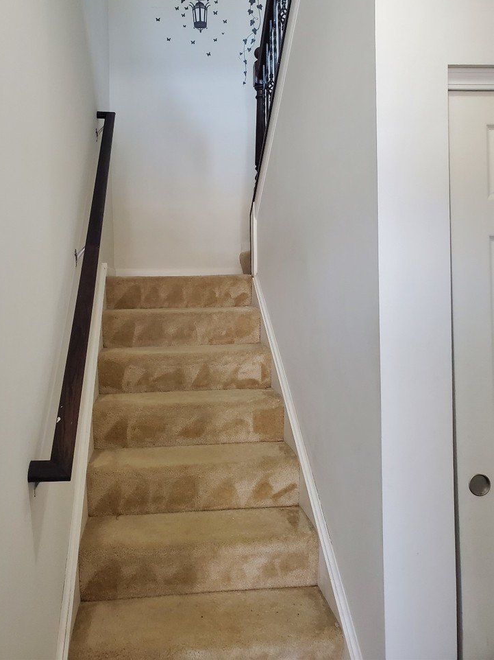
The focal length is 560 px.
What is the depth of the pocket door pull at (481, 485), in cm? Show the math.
Edge pixels: (479, 473), (479, 497)
Actual size ≈ 6.4 cm
Apparent size = 497 - 473 = 24 px
Depth = focal length · actual size / apparent size = 560 · 6.4 / 24 = 149.3 cm
